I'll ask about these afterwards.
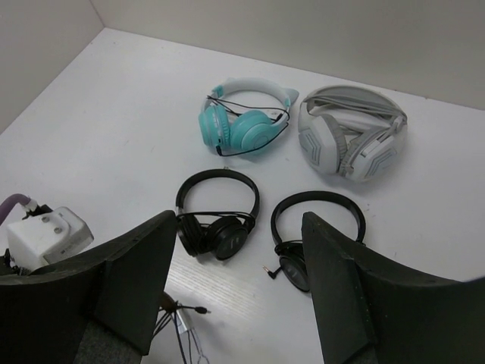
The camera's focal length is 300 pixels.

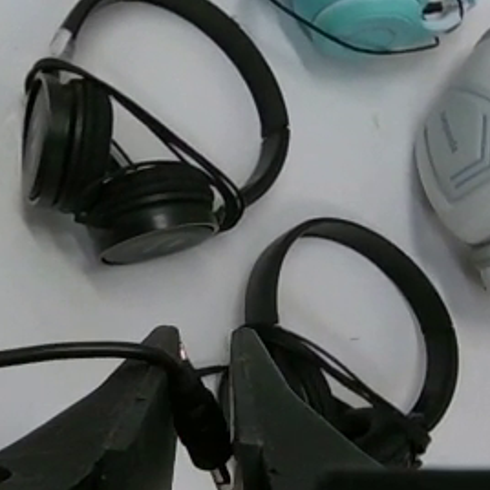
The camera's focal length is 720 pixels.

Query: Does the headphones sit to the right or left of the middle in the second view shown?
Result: left
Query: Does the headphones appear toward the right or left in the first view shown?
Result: right
